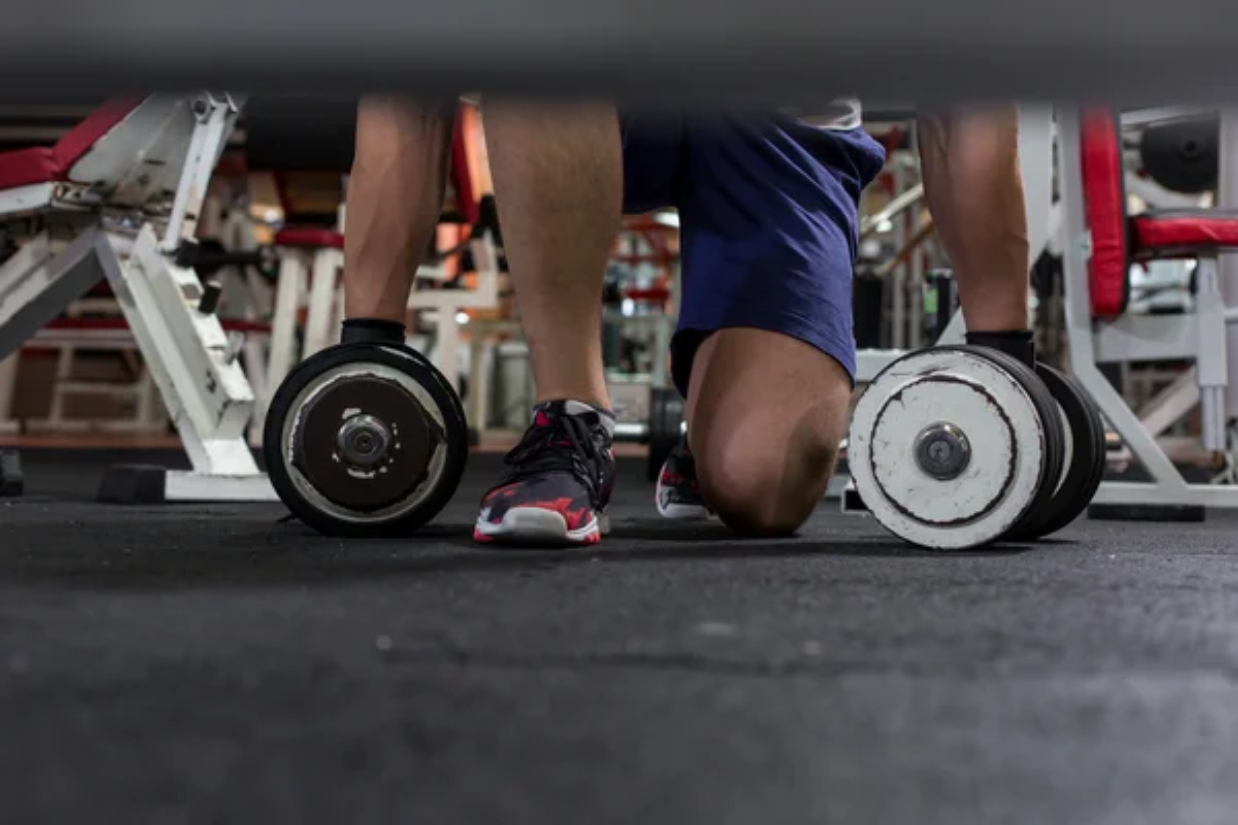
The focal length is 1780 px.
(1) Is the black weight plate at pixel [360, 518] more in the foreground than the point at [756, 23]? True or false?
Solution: False.
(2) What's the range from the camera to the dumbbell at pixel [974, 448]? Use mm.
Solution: Roughly 1529 mm.
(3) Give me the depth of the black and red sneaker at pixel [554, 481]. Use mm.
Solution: Approximately 1556 mm.
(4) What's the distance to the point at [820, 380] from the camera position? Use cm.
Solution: The point at [820, 380] sits about 176.4 cm away.
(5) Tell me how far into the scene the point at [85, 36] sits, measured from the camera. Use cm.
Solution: 76.9 cm from the camera.
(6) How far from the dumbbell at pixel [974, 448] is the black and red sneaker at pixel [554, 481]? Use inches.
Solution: I'd say 14.3 in.
